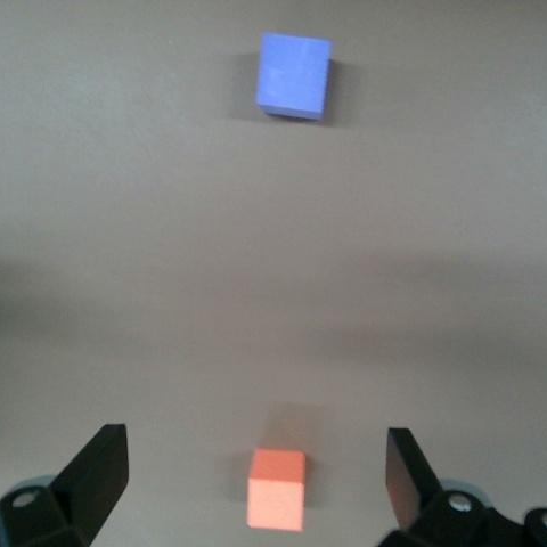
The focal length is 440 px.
In image terms, the vertical direction the orange block at pixel (276, 505) must move to reach the purple block at pixel (294, 75) is up.
Relative to the purple block at pixel (294, 75), the gripper is on the left.
